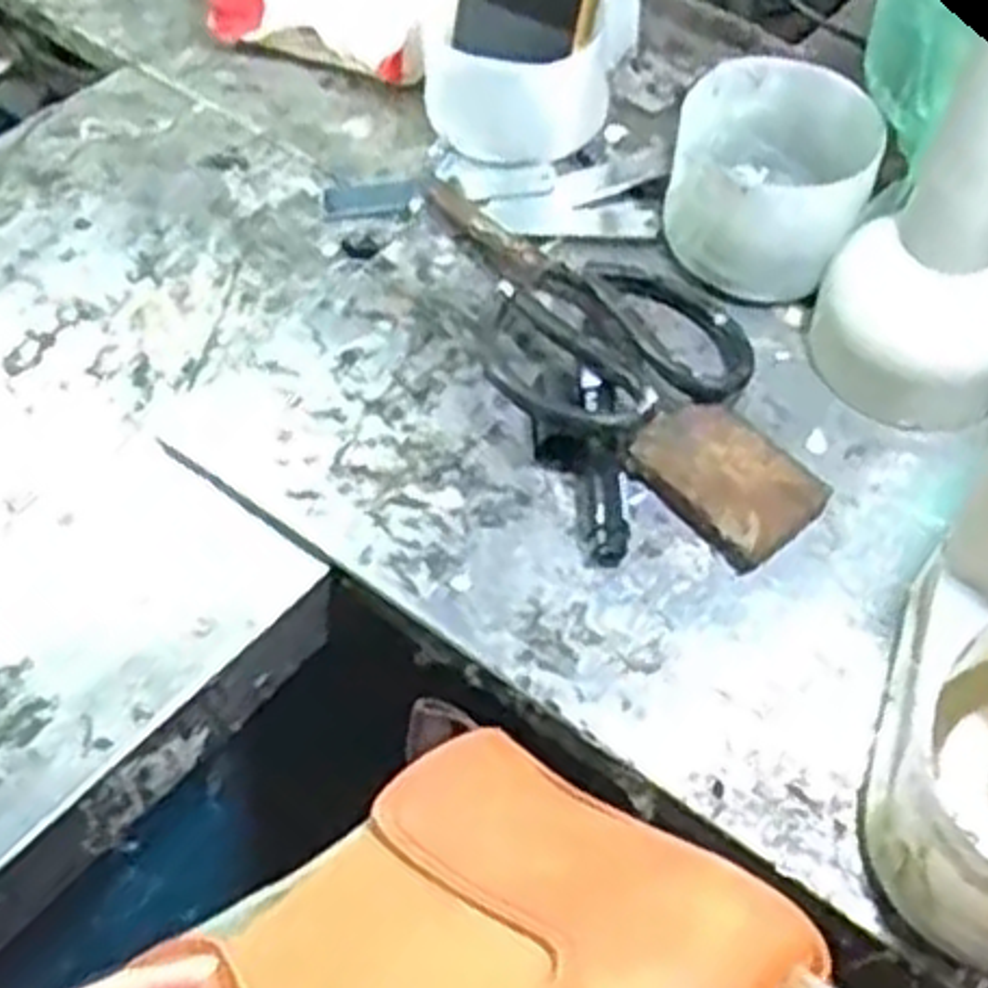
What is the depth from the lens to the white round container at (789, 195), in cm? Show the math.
Edge pixels: (775, 56), (775, 304)
Real span across the line of sight ~ 11.1 cm
Apparent span = 304 - 56 = 248 px
Focal length ~ 1330 px
Distance from the camera = focal length * real span / apparent span = 1330 * 11.1 / 248 = 59.5 cm
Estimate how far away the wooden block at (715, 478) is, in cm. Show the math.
Edge pixels: (656, 414), (794, 539)
Real span across the line of sight ~ 7.3 cm
Apparent span = sqrt((794 - 656)**2 + (539 - 414)**2) = 186 px
Distance from the camera = focal length * real span / apparent span = 1330 * 7.3 / 186 = 52.2 cm
